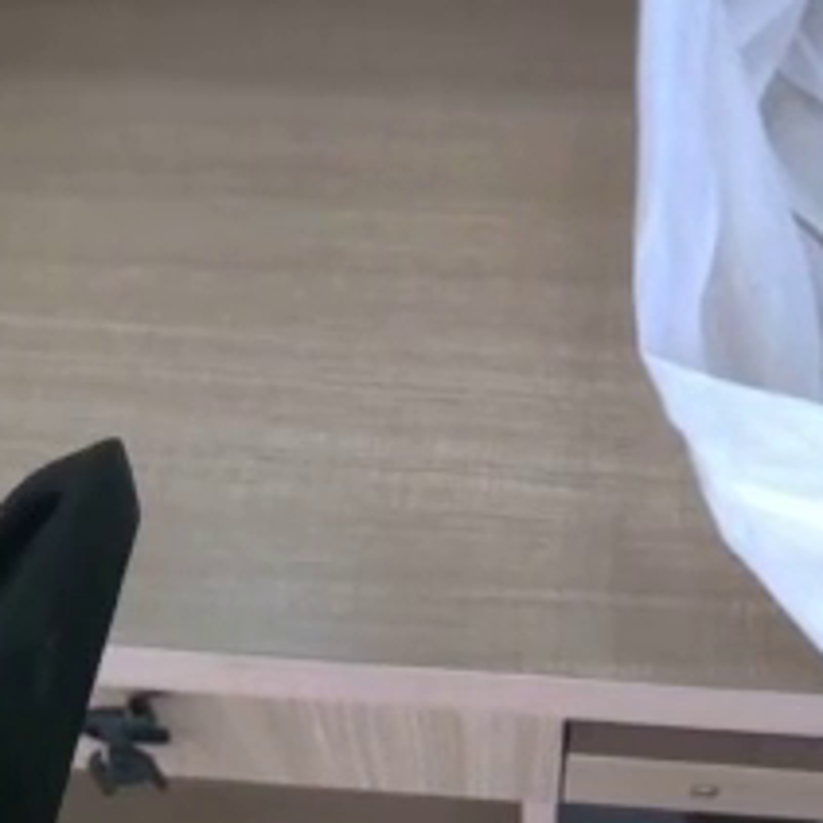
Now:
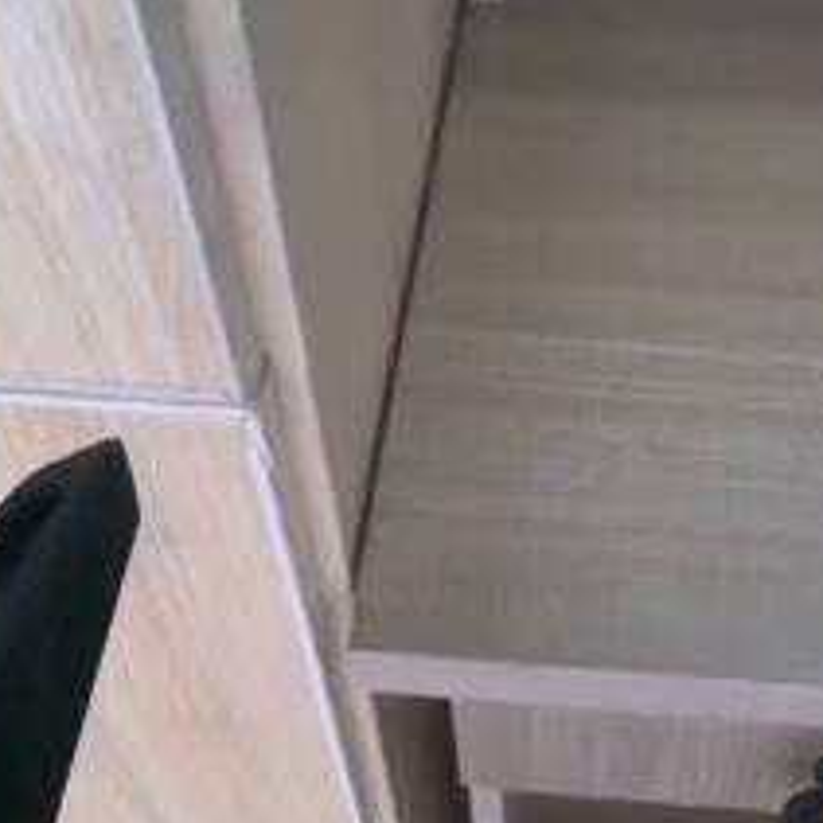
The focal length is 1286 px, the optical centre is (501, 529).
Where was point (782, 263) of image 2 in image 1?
[126, 232]
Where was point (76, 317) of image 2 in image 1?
out of view
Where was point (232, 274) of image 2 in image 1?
out of view
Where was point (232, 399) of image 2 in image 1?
out of view
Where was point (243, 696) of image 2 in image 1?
out of view
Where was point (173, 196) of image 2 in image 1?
out of view
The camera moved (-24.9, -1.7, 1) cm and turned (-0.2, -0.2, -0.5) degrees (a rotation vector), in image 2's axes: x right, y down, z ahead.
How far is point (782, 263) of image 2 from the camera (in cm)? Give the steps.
In image 1: (126, 232)
Lens distortion: small
Corrected for the turn = (126, 232) rotated by (0.2, 0.2, 0.5) degrees = (133, 224)
Parallax in x = 133 - 782 = -649 px
Pixels from centre = 133 - 501 = -368 px
Depth = (focal length · move right - pixels from centre · move ahead) / parallax = (1286 · (-24.9) - (-368) · 1) / (-649) = (-32021.4 - (-368)) / (-649) = -31653.4 / (-649) = 48.8 cm
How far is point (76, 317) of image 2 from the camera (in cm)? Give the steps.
In image 1: out of view, so can't triangulate
Estimated depth ≈ 28.2 cm
